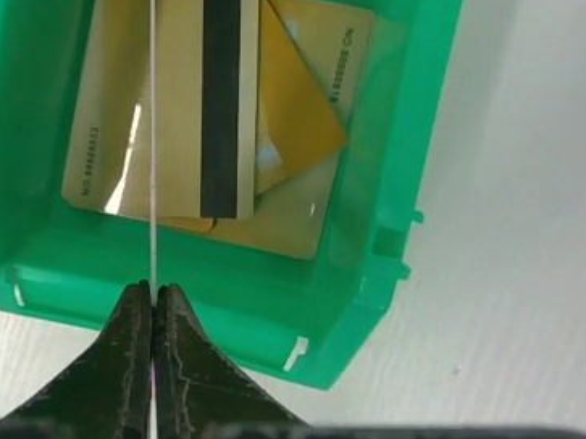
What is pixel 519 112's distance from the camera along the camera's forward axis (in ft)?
0.829

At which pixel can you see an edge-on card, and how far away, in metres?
(150, 105), 0.238 metres

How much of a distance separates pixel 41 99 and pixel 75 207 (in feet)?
0.166

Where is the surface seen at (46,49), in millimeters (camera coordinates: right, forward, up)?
(-74, 200, 51)

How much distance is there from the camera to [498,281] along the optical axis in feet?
0.849

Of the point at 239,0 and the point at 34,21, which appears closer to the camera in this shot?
the point at 34,21

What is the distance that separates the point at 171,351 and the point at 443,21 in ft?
0.362

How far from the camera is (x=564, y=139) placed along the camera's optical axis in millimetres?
254

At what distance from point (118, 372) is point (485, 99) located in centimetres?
19.2

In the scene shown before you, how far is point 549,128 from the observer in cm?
25.4

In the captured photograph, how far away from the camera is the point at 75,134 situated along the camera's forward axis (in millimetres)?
240

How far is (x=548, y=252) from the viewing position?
258 mm

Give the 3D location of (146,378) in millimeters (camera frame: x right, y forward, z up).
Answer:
(-20, 92, -21)

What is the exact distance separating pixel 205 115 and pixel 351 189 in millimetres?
58

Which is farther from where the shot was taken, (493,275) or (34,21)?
(493,275)

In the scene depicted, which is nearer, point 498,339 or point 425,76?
point 425,76

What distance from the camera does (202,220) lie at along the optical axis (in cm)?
24.4

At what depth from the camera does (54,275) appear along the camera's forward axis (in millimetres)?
208
